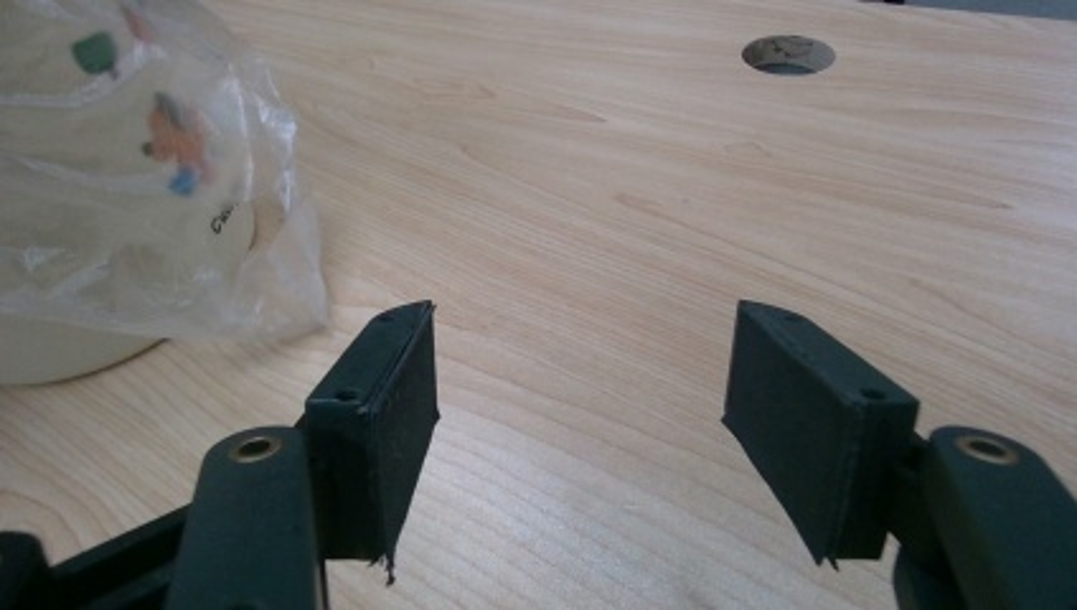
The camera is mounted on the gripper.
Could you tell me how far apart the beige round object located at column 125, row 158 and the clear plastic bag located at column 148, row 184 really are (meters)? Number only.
0.011
